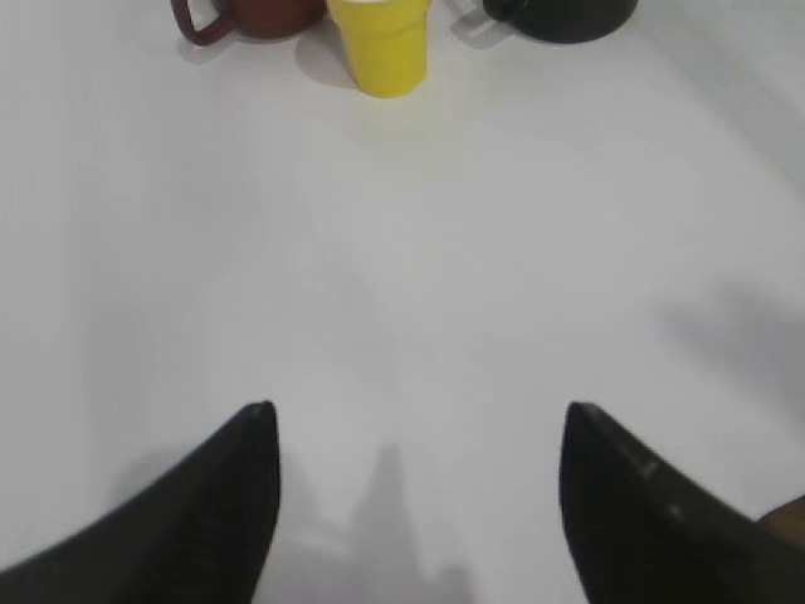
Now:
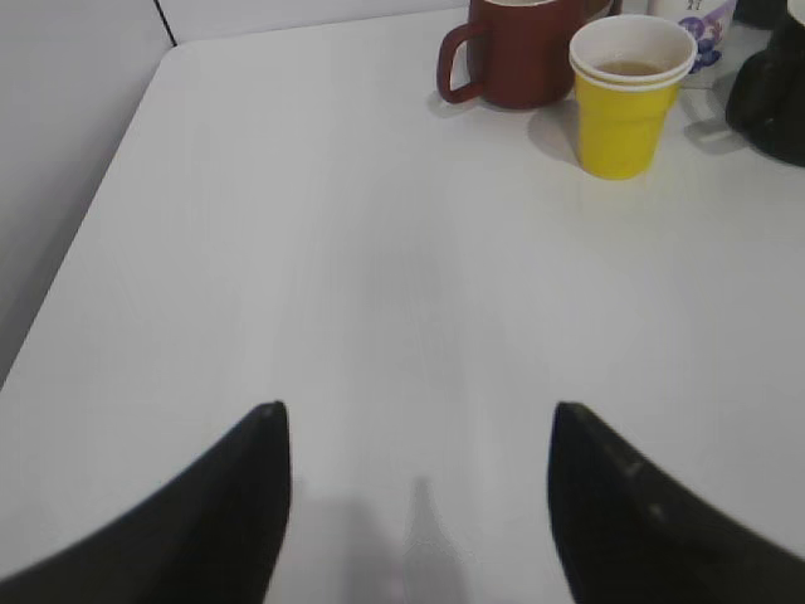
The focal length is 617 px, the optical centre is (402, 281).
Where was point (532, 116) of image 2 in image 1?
[297, 42]
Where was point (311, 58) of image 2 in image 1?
[22, 22]
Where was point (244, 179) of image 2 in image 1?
out of view
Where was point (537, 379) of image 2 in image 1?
[369, 330]
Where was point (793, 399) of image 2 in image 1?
[602, 278]
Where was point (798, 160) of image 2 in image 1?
[560, 38]
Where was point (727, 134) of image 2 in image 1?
[492, 23]
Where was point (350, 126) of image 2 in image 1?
[91, 96]
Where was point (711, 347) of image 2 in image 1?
[522, 248]
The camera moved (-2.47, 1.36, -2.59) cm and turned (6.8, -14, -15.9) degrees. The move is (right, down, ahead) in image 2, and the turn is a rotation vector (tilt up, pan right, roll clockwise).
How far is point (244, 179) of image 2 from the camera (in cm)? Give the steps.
In image 1: out of view, so can't triangulate
Estimated depth: about 46.8 cm
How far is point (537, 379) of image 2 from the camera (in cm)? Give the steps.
In image 1: (369, 330)
Lens distortion: small
Without the rotation = (369, 330) rotated by (-6.8, 14, 15.9) degrees = (497, 415)
Parallax in x = 497 - 537 = -40 px
Pixels from centre = 497 - 402 = 95 px
Depth = (focal length * move right - pixels from centre * move ahead) / parallax = (617 * (-2.47) - 95 * (-2.59)) / (-40) = (-1523.99 - (-246.05)) / (-40) = -1277.94 / (-40) = 31.9 cm
